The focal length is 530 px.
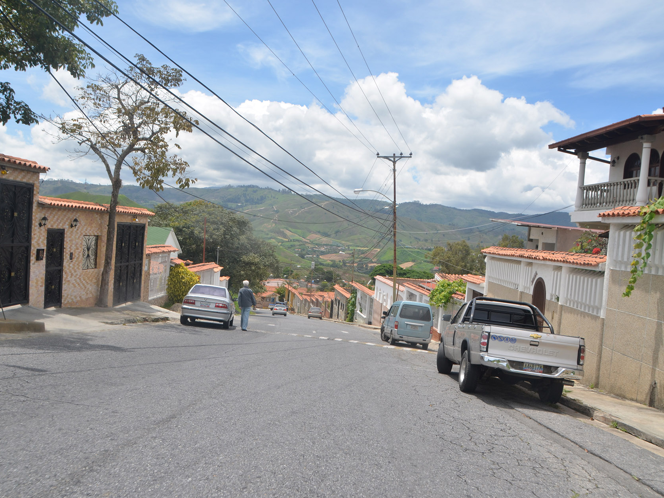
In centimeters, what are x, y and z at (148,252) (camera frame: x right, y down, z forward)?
(-903, 18, 2612)

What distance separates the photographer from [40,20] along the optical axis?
1223 cm

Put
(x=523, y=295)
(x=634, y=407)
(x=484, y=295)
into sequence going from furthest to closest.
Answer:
(x=484, y=295) > (x=523, y=295) > (x=634, y=407)

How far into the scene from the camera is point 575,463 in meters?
5.74

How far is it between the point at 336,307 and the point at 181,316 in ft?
182

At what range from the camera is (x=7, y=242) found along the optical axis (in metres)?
14.5

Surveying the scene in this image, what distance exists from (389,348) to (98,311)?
415 inches

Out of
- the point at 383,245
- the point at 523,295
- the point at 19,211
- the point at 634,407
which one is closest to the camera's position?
the point at 634,407

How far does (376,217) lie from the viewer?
1564 inches

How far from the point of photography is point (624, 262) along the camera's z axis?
1078 centimetres

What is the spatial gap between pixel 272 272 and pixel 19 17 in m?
48.3

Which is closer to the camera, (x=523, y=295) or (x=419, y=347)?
(x=523, y=295)

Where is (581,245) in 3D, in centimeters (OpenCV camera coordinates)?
(929, -13, 2001)

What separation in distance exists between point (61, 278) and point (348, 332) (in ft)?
55.9

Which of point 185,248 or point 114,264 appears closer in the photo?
point 114,264

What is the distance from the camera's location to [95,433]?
5139 millimetres

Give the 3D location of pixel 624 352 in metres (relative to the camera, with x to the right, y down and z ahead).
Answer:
(5.63, 1.98, 10.33)

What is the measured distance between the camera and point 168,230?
1490 inches

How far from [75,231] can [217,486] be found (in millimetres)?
16661

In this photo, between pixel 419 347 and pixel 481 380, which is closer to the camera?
pixel 481 380

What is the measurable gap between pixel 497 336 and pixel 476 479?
14.4ft

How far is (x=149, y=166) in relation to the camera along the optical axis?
63.1 feet

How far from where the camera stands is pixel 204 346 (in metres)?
13.0
